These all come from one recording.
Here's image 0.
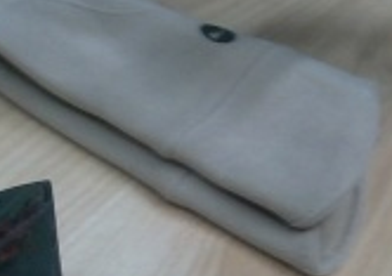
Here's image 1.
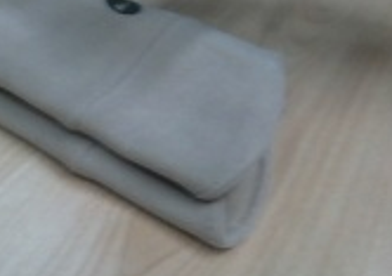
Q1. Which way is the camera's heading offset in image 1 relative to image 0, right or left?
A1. right

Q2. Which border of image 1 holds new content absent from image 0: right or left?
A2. right

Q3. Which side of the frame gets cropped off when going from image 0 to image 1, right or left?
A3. left

